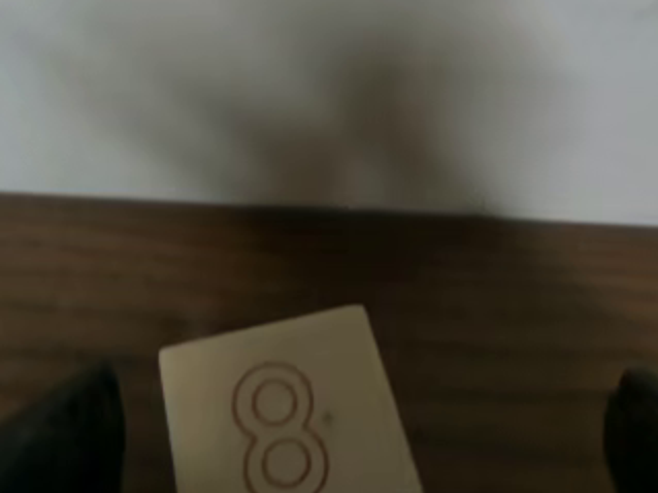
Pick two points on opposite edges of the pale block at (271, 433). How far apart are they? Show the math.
Physical span ≈ 3.0 cm
Opposite edges: (174, 451), (397, 410)
Span in the image = √((397 - 174)² + (451 - 410)²) = 227 px
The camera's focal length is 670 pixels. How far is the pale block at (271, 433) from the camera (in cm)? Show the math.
Depth = focal length × physical span / span in the image = 670 × 3.0 / 227 = 8.9 cm
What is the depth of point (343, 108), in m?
0.123
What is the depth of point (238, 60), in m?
0.113
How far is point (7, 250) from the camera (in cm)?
13.3
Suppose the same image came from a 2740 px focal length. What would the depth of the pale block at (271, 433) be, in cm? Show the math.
Depth = focal length × physical span / span in the image = 2740 × 3.0 / 227 = 36.2 cm
